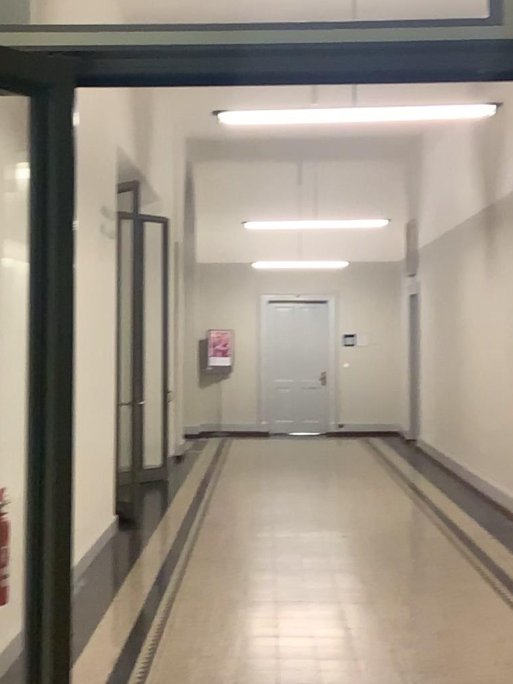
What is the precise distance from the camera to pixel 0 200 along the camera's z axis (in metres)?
1.84

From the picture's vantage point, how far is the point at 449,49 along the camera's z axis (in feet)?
6.46

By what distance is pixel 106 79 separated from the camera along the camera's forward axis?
190 centimetres

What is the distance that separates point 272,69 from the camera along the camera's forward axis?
1968mm
